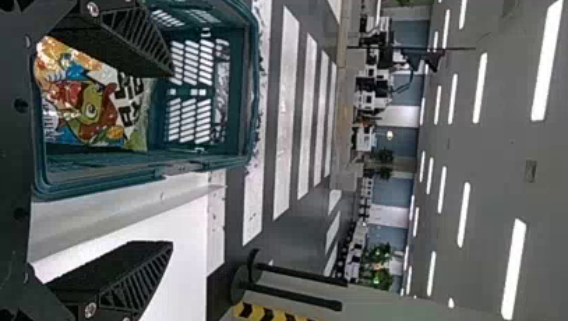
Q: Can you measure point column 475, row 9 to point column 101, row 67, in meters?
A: 8.10
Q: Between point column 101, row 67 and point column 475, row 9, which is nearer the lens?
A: point column 101, row 67
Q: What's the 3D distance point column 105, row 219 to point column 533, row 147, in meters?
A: 4.28
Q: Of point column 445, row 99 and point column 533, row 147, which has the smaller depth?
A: point column 533, row 147
